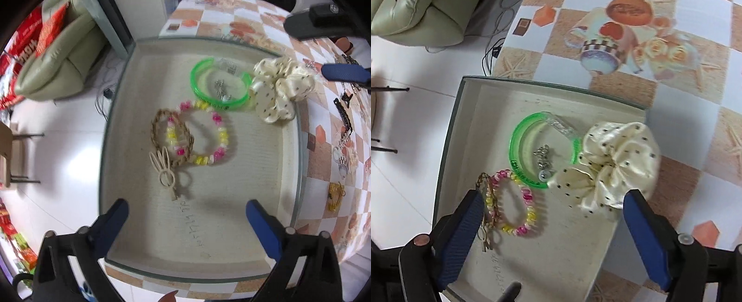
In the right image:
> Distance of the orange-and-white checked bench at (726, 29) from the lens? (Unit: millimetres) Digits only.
163
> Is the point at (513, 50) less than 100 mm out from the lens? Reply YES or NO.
NO.
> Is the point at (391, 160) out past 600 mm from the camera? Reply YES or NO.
YES.
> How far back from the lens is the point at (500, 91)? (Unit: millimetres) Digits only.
266
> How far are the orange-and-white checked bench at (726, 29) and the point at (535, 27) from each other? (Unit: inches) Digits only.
8.8
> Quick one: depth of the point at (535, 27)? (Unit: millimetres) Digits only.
252
